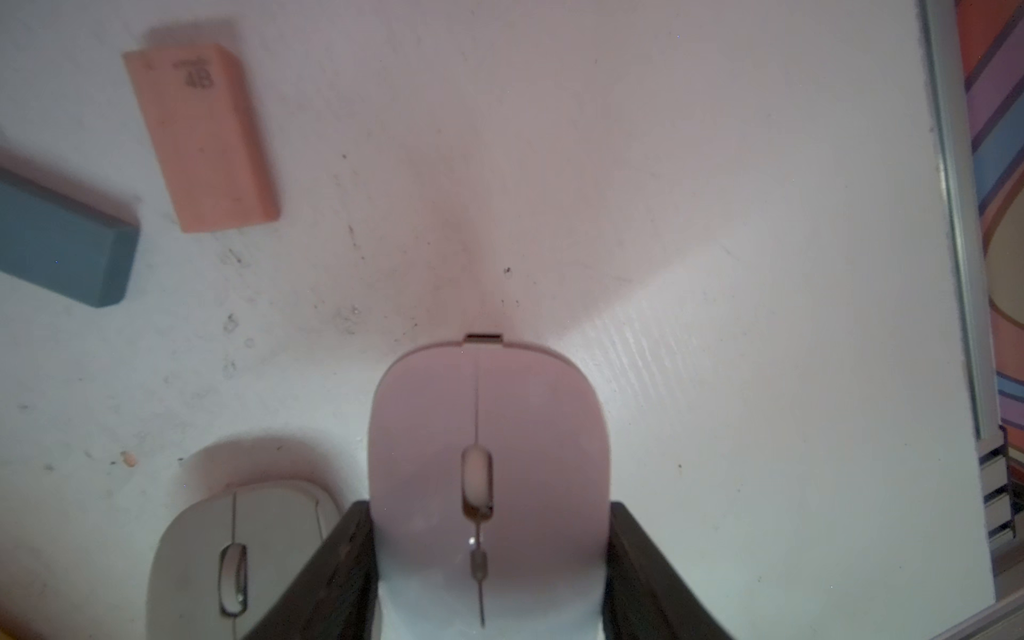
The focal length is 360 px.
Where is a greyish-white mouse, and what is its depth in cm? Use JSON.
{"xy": [488, 434], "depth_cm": 7.5}
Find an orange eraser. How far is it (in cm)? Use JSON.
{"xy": [186, 81], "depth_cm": 10.2}
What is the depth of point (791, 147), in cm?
13.9
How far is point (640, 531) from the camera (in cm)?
7.5
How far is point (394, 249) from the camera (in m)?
0.13
